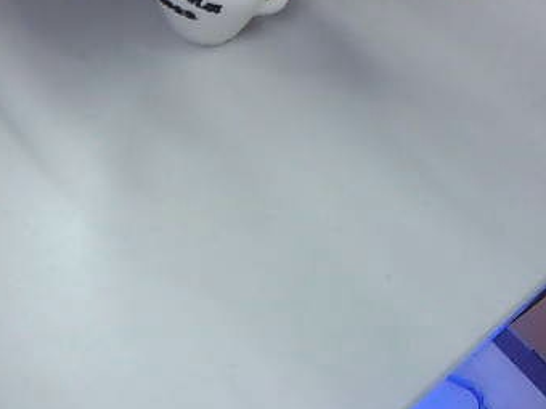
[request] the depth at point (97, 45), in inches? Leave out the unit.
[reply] 12.0
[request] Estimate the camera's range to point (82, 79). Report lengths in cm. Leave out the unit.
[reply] 29.4
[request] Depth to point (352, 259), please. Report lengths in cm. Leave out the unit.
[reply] 26.6
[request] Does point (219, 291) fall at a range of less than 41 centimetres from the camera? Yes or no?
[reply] Yes.
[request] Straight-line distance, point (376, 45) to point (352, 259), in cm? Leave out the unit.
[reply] 11.6
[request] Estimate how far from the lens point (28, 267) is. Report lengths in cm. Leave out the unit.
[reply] 24.1
